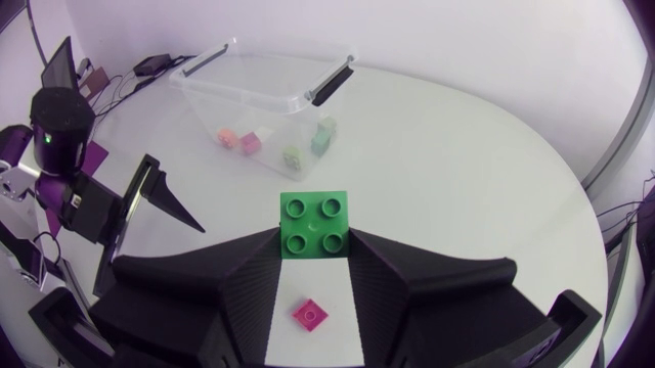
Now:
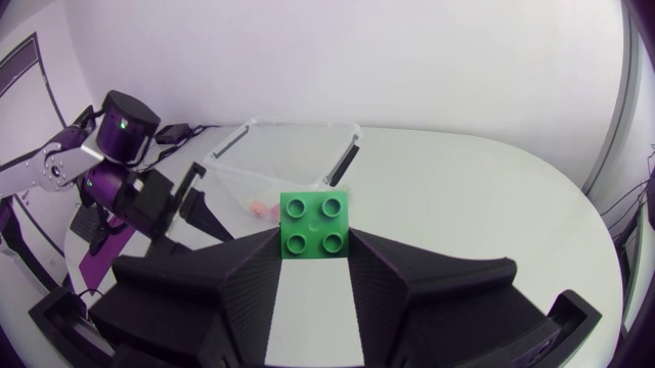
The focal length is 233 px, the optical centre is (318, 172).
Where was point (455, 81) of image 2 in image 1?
[466, 34]
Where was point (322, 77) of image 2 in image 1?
[319, 7]
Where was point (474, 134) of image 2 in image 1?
[476, 94]
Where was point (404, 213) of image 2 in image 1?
[396, 158]
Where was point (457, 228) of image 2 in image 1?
[455, 186]
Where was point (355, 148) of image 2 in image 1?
[348, 70]
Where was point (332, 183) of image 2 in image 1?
[315, 101]
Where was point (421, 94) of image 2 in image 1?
[426, 40]
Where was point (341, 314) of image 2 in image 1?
[312, 270]
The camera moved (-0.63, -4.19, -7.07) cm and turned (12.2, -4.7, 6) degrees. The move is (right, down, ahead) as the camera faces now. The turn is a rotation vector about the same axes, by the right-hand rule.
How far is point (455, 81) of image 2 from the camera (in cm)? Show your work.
In image 1: (466, 34)
Lens distortion: too large to triangulate
Depth by eye: about 54.4 cm
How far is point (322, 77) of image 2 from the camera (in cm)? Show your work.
In image 1: (319, 7)
Lens distortion: too large to triangulate
Depth by eye: about 70.4 cm
